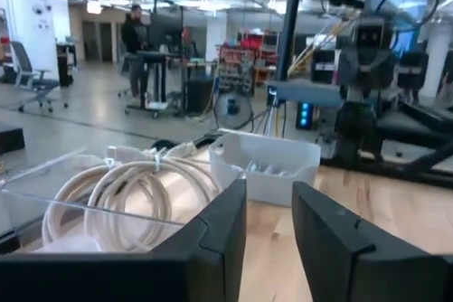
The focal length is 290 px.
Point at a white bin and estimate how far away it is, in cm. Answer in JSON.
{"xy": [237, 148], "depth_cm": 63.0}
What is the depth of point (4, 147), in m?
2.608
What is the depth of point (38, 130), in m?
3.276
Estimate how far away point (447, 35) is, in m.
3.285
